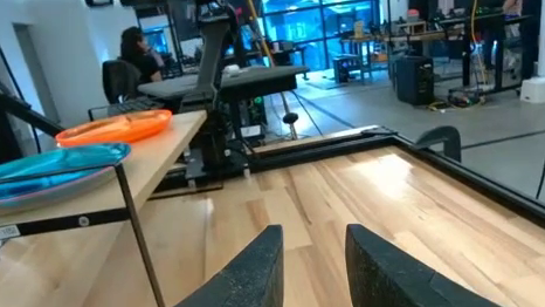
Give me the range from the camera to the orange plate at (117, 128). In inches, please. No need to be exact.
21
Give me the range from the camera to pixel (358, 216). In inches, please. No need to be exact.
20
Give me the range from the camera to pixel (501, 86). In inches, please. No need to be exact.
176
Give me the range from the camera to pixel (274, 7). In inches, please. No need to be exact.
200
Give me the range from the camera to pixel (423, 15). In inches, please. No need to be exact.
190
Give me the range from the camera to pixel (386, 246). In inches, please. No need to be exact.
3
